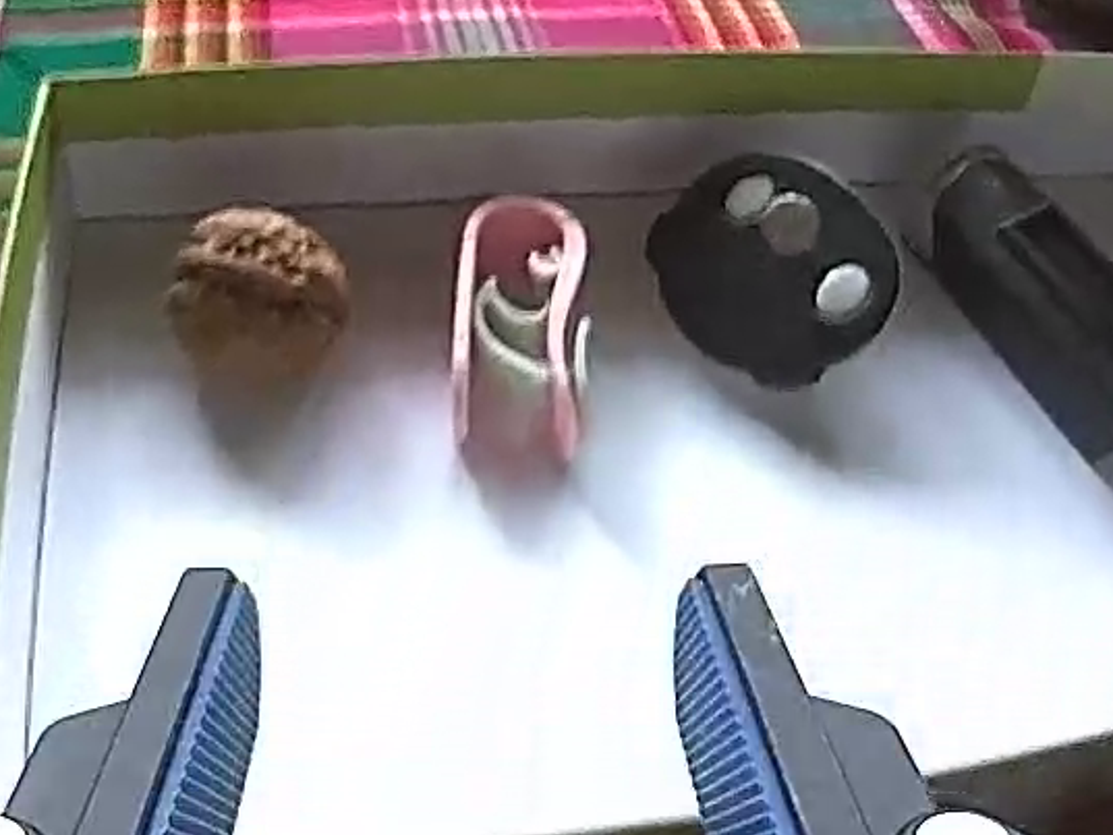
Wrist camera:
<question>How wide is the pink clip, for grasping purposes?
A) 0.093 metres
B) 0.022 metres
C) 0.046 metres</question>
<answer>B</answer>
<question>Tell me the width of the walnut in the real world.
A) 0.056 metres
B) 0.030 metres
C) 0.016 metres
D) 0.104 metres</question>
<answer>B</answer>
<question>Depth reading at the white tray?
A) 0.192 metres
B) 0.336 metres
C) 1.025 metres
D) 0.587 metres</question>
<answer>A</answer>
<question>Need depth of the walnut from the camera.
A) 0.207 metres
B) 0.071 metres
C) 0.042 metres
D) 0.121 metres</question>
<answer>A</answer>
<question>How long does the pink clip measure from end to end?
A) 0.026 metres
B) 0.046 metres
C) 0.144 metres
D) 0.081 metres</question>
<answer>B</answer>
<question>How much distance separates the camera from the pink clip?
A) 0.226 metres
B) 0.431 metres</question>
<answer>A</answer>
